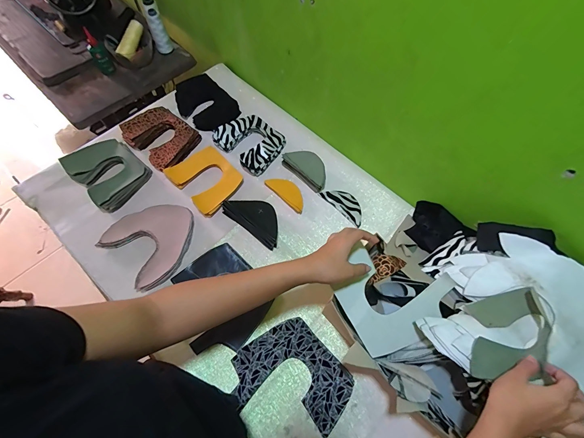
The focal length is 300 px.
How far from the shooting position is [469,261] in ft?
1.712

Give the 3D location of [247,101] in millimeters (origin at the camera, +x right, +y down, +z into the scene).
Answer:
(-123, -322, 807)

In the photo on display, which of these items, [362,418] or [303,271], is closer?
[303,271]

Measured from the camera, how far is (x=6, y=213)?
1.480m

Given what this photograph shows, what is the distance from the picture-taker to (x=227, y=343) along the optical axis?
0.543m

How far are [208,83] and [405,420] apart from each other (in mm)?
878

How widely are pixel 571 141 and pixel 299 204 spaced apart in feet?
1.501

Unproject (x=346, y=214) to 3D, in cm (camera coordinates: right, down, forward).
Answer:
(12.4, -1.1, 67.0)

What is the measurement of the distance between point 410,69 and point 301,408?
60.6 cm

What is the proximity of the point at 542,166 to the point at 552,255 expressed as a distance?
0.145 meters

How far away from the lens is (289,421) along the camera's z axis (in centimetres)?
50.1

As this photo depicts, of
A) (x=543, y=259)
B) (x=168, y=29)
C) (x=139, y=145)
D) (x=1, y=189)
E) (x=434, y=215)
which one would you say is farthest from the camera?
(x=1, y=189)

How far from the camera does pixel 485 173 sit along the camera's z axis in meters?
0.511

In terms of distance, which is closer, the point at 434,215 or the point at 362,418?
the point at 362,418

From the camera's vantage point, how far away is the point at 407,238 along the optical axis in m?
0.583

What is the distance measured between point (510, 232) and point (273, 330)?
44.7 cm

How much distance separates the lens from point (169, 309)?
0.350m

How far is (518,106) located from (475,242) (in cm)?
23.6

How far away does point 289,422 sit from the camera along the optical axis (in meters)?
0.500

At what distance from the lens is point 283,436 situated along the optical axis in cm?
49.2

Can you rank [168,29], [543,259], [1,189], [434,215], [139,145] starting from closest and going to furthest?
[543,259] → [434,215] → [139,145] → [168,29] → [1,189]

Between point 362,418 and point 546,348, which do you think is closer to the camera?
point 546,348

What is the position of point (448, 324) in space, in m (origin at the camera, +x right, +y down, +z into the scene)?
(0.231, 0.156, 0.437)
